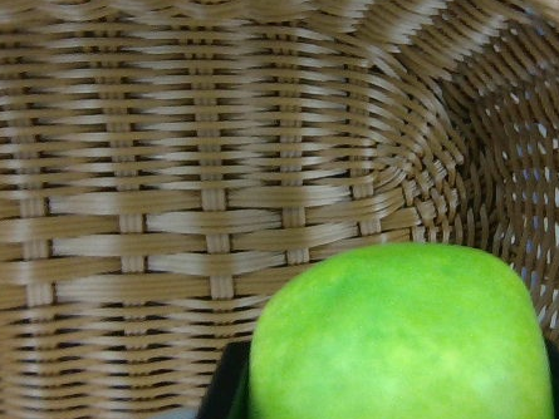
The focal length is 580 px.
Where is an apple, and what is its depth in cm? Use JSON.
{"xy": [398, 349], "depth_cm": 13.7}
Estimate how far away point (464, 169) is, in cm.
25.3
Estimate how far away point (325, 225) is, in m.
0.240
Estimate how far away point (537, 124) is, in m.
0.227
